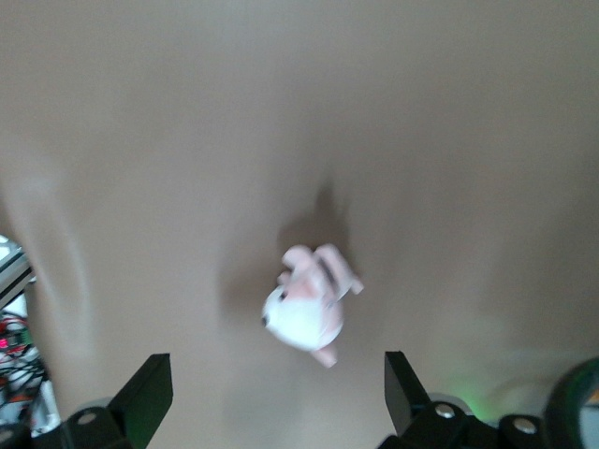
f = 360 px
- checking depth order, the point at (x=192, y=374) or the point at (x=96, y=222) nearer the camera? Use a full sentence.
- In this photo, of the point at (x=192, y=374) and the point at (x=96, y=222), the one closer to the camera is the point at (x=96, y=222).
- Camera distance of the point at (x=420, y=303) (inches)? Use a full sentence.
- The scene depth at the point at (x=420, y=303) is 27.1 inches.
- How far apart, point to point, are the point at (x=415, y=25) and the point at (x=192, y=374) (inches)? Use a full sentence.
- The actual distance between the point at (x=415, y=25) and the point at (x=192, y=374) is close to 28.9 inches.
- When you look at this photo, can you tell me which of the two, the point at (x=498, y=48) or the point at (x=214, y=264), is positioned farther away from the camera that took it? Use a full sentence.
- Between the point at (x=498, y=48) and the point at (x=214, y=264), the more distant from the lens is the point at (x=214, y=264).
- Give me the range from the camera to the point at (x=43, y=253). [inches] Use a full sentence.
- The distance from the camera to the point at (x=43, y=253) is 23.7 inches.
